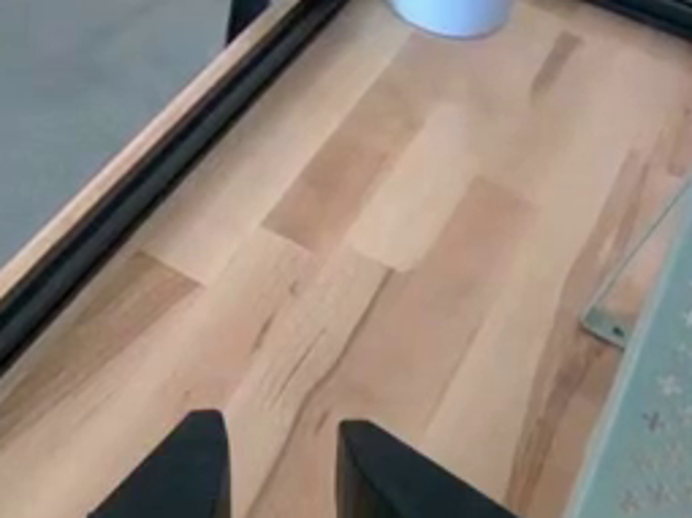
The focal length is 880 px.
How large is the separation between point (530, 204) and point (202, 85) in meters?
0.210

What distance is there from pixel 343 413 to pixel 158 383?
0.090 m

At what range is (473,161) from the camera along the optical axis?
0.560 m

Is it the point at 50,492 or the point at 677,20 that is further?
the point at 677,20

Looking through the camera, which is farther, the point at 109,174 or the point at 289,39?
the point at 289,39

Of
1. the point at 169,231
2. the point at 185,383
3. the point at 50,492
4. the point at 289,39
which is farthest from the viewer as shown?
the point at 289,39

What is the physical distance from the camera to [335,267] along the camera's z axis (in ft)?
1.586

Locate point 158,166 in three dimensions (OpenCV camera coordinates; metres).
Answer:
(-0.107, -0.052, 0.489)

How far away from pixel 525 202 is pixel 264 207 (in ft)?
0.515

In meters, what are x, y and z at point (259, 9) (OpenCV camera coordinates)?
(-0.065, -0.179, 0.640)

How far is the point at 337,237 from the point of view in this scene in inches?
19.64

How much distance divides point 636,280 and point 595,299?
0.102ft

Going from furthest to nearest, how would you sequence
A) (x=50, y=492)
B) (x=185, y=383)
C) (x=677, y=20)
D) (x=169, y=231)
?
(x=677, y=20) > (x=169, y=231) > (x=185, y=383) > (x=50, y=492)

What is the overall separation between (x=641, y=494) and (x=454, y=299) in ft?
0.731

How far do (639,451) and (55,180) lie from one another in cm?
151.9

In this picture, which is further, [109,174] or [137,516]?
[109,174]

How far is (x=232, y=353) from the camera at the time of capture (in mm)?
435

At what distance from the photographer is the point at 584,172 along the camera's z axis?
0.573m

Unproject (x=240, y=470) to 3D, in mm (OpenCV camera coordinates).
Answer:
(-49, 97, 395)

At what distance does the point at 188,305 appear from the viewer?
0.448 metres

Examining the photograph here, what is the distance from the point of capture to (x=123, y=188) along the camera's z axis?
1.552 feet

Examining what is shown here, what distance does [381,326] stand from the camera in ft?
1.520

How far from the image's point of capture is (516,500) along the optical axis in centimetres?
41.4
